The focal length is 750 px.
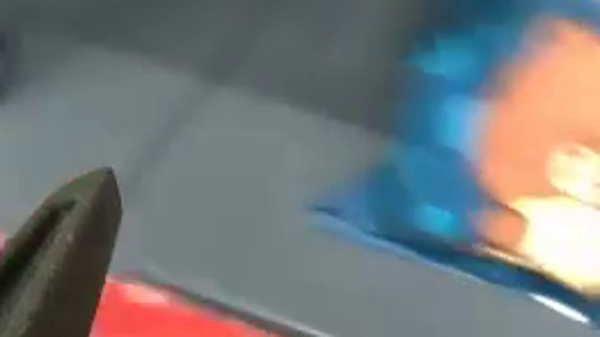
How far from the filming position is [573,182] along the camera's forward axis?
241 mm

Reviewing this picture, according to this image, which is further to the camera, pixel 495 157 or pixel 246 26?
pixel 246 26

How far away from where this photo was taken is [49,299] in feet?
0.312

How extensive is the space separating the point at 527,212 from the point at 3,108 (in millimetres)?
252

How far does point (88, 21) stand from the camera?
0.413 meters

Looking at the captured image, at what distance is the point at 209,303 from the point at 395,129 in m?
0.124

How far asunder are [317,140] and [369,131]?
25 millimetres

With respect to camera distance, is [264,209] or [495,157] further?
[264,209]

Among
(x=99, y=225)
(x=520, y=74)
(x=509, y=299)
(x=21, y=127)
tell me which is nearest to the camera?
(x=99, y=225)

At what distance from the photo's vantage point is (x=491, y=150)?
253 millimetres

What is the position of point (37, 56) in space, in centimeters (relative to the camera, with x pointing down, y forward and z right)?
(-5.6, 39.6, -13.1)

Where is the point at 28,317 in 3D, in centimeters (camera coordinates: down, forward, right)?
(1.8, 9.0, -3.1)

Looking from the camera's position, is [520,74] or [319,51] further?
[319,51]

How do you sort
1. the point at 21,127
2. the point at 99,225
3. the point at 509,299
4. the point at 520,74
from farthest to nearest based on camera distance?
the point at 21,127 > the point at 509,299 > the point at 520,74 > the point at 99,225

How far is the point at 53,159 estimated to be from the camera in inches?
13.71

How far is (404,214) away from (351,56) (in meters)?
0.133

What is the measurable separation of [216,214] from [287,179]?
0.036 m

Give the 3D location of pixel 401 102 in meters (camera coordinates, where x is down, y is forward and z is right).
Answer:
(-0.032, 0.369, 0.051)

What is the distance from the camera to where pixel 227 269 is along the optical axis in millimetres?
306

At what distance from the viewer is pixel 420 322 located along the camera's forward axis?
287 mm

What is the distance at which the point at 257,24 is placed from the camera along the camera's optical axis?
16.13 inches

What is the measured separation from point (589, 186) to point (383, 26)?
194 mm

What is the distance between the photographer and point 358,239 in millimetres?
311
